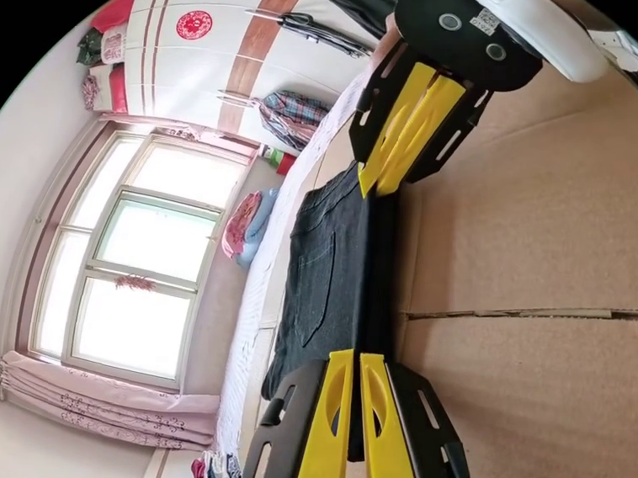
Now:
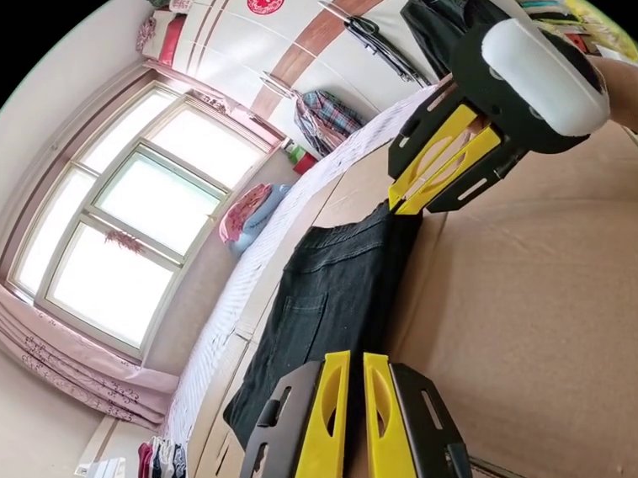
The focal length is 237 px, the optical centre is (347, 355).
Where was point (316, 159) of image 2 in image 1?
[295, 156]
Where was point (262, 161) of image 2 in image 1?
[244, 173]
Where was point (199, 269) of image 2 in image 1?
[213, 290]
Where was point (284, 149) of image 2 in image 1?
[262, 156]
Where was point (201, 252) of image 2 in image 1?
[211, 273]
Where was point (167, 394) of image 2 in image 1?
[211, 414]
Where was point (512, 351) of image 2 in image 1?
[523, 198]
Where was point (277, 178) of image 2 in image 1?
[264, 185]
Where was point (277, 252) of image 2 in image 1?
[281, 246]
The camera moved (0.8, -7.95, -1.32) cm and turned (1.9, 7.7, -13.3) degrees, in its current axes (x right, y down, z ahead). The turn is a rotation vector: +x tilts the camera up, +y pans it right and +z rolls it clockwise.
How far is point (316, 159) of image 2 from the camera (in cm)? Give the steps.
In image 1: (295, 156)
Lens distortion: too large to triangulate
Depth ~ 224.5 cm
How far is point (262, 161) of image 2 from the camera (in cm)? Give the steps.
In image 1: (244, 173)
Lens distortion: too large to triangulate
Depth ~ 229.9 cm
